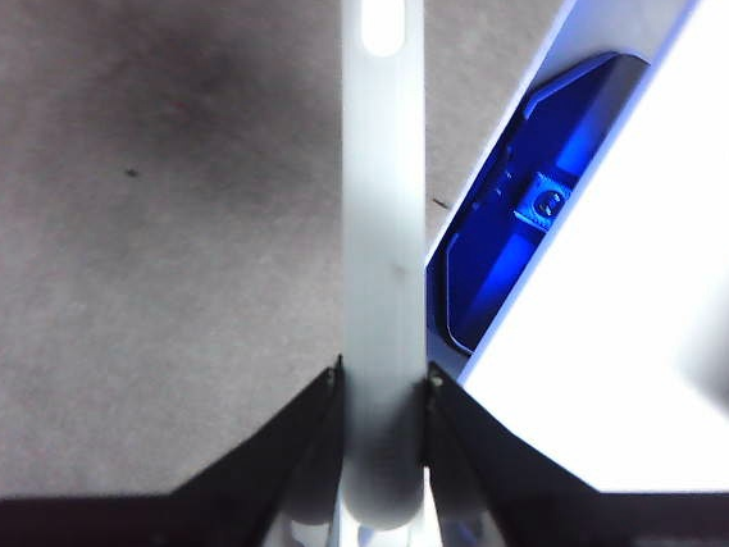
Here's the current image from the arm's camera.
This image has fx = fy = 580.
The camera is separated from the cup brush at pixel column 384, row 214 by 113 millimetres.
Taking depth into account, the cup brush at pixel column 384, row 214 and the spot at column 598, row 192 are 203 millimetres apart.
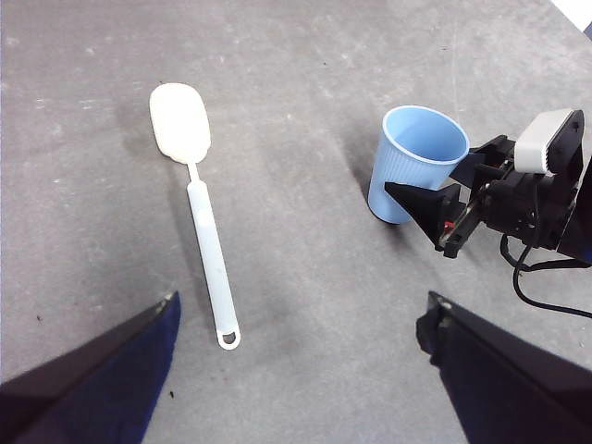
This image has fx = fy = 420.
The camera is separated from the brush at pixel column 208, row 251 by 389 millimetres.
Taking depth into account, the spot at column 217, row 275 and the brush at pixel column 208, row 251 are 25 millimetres apart.
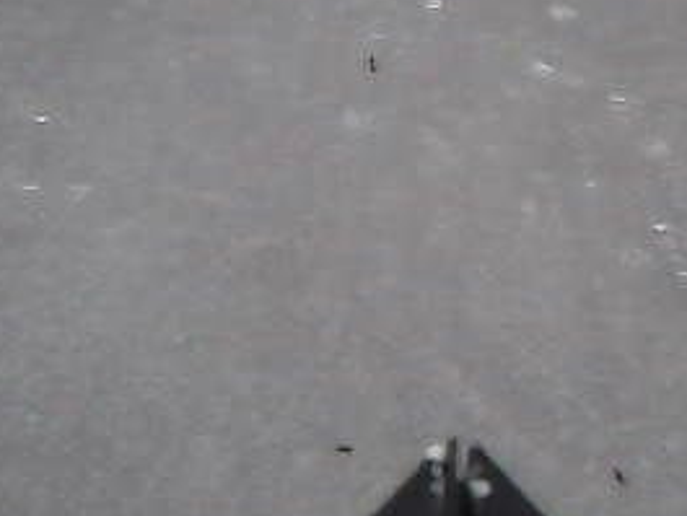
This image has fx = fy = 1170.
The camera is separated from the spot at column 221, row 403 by 320 millimetres.
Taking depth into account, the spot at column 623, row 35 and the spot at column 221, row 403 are 326 millimetres apart.
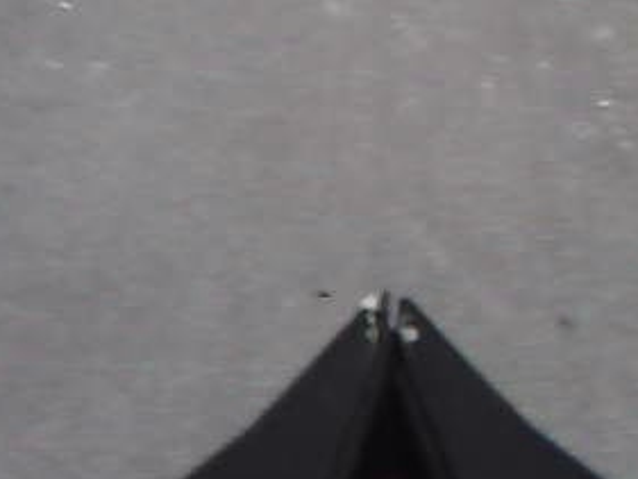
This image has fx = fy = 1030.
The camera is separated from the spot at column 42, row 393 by 277 millimetres.
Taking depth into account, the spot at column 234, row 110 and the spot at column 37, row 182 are 79 millimetres apart.
